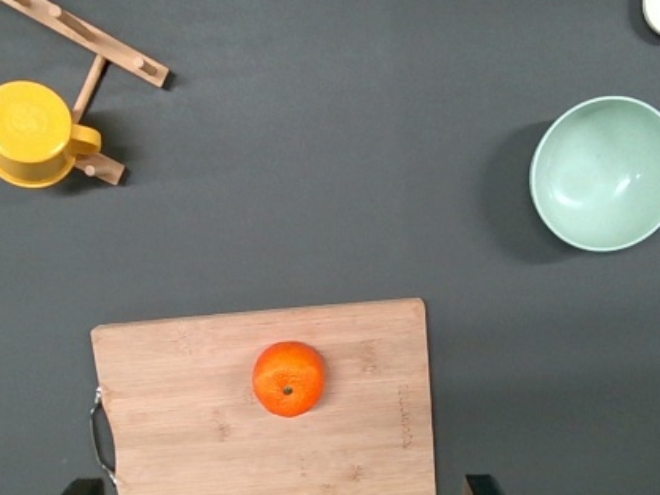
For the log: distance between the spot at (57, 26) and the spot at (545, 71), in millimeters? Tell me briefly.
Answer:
Roughly 446 mm.
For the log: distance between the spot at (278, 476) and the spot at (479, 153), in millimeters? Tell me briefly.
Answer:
Roughly 383 mm.
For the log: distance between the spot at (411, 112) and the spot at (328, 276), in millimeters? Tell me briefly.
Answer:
Roughly 177 mm.
